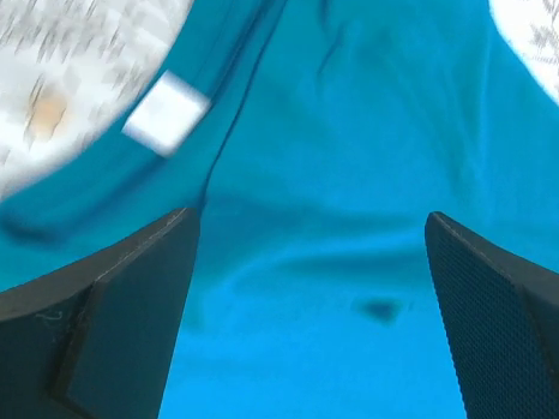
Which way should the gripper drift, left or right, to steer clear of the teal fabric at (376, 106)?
left

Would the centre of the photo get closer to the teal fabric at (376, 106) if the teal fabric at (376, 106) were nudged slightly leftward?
yes

